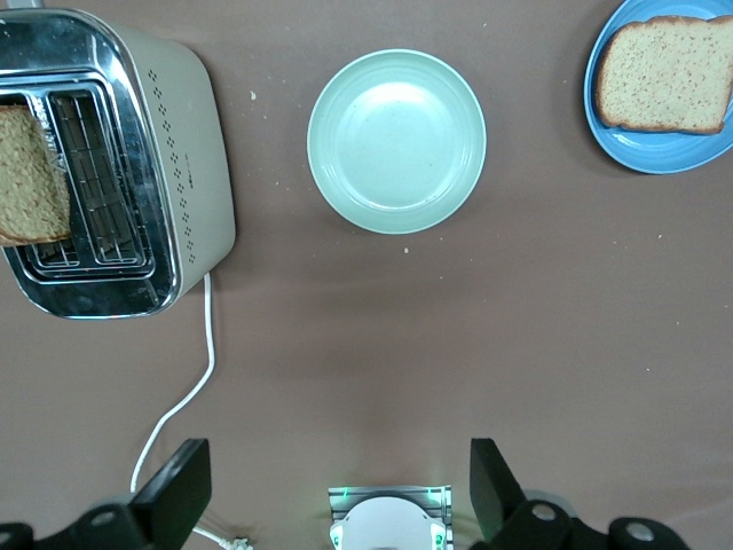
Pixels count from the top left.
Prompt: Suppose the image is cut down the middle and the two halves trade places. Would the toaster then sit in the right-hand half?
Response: yes

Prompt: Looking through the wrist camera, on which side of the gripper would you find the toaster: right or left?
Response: left

